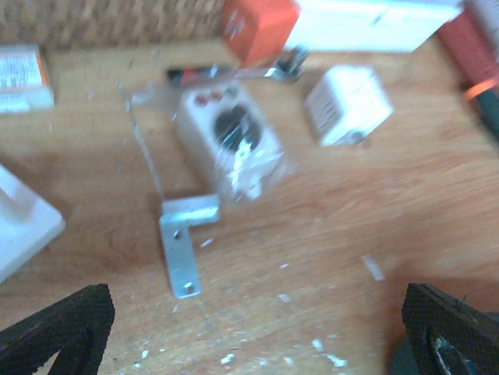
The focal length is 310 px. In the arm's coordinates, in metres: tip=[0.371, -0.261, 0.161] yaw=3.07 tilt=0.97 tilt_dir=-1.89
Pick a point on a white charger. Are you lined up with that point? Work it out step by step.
White charger: pixel (347, 105)
Spot straight below the gripper: (192, 327)
Error right in the picture ≈ 0.116 m
Error up in the picture ≈ 0.186 m
Picture right, in the arm's axes = (cos(yaw), sin(yaw)) = (cos(3.07), sin(3.07)) = (-0.997, 0.072)
Picture up, in the arm's axes = (-sin(yaw), cos(yaw)) = (-0.072, -0.997)
Move = error right × picture right + error up × picture up = 0.116 × (-0.997, 0.072) + 0.186 × (-0.072, -0.997) = (-0.129, -0.177) m
Target = tip + move = (0.371, -0.261) + (-0.129, -0.177) = (0.242, -0.438) m
Distance to move = √((-0.129)² + (-0.177)²) = 0.219 m
Lined up (within 0.02 m)? 0.219 ≥ 0.02, so no
